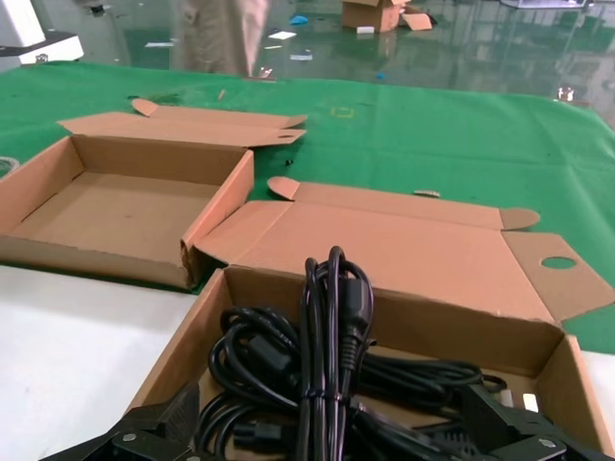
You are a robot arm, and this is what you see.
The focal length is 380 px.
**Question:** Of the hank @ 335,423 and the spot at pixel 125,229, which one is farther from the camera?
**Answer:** The spot at pixel 125,229 is deeper.

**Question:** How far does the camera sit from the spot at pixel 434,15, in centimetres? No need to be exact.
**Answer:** Maybe 482 cm.

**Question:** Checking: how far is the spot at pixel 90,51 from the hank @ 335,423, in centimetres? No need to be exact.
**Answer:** I'd say 419 cm.

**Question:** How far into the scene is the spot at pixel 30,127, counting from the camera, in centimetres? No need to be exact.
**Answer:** About 60 cm.

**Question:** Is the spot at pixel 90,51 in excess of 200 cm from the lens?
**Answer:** yes

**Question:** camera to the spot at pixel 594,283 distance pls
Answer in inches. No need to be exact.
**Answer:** Looks like 11 in.

